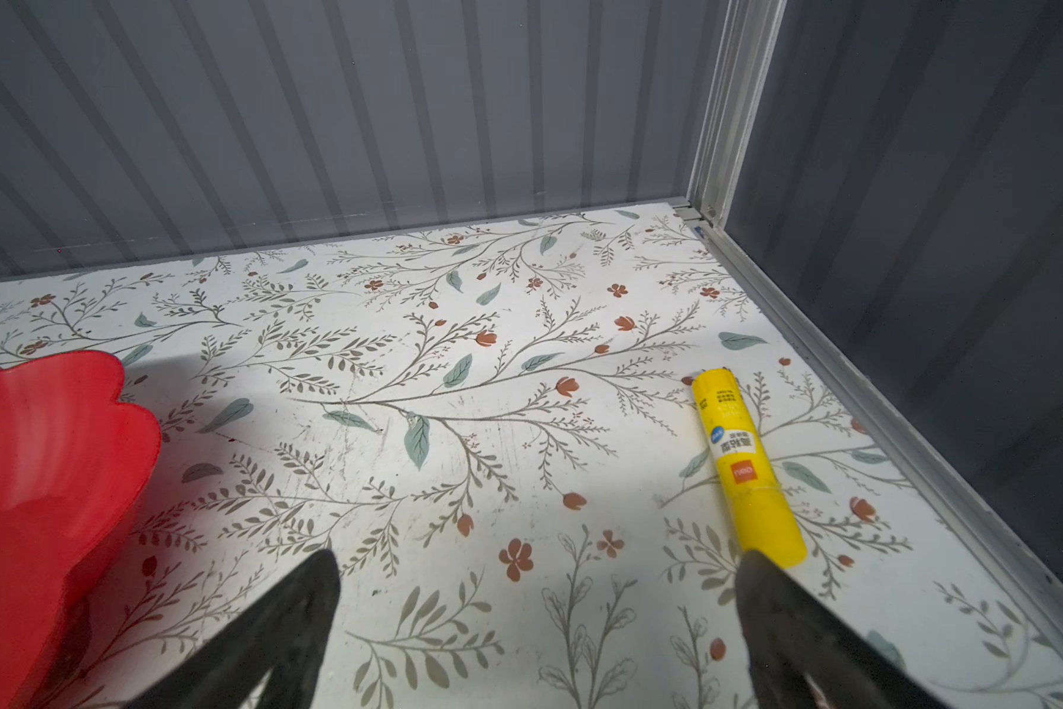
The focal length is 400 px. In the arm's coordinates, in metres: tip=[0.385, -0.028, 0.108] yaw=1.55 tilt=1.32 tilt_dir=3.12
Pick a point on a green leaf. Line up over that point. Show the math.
Green leaf: pixel (796, 471)
Going straight down, the gripper lands at: (540, 679)
Offset right in the image ≈ 0.140 m
Offset up in the image ≈ 0.081 m
Image right, in the arm's axes = (cos(yaw), sin(yaw)) = (cos(1.55), sin(1.55)) = (0.021, 1.000)
Image up, in the arm's axes = (-sin(yaw), cos(yaw)) = (-1.000, 0.021)
Move = offset right * image right + offset up * image up = 0.140 * (0.021, 1.000) + 0.081 * (-1.000, 0.021) = (-0.078, 0.142) m
Goal = tip + move = (0.385, -0.028) + (-0.078, 0.142) = (0.307, 0.114) m
Distance to move = sqrt((-0.078)^2 + 0.142^2) = 0.162 m
Lined up to begin with (within 0.02 m)? 0.162 >= 0.02, so no
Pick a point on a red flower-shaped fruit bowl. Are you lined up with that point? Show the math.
Red flower-shaped fruit bowl: pixel (76, 446)
Going straight down, the gripper lands at: (540, 679)
Offset right in the image ≈ -0.248 m
Offset up in the image ≈ 0.092 m
Image right, in the arm's axes = (cos(yaw), sin(yaw)) = (cos(1.55), sin(1.55)) = (0.021, 1.000)
Image up, in the arm's axes = (-sin(yaw), cos(yaw)) = (-1.000, 0.021)
Move = offset right * image right + offset up * image up = -0.248 * (0.021, 1.000) + 0.092 * (-1.000, 0.021) = (-0.097, -0.246) m
Goal = tip + move = (0.385, -0.028) + (-0.097, -0.246) = (0.288, -0.274) m
Distance to move = sqrt((-0.097)^2 + (-0.246)^2) = 0.264 m
Lined up (within 0.02 m)? 0.264 >= 0.02, so no
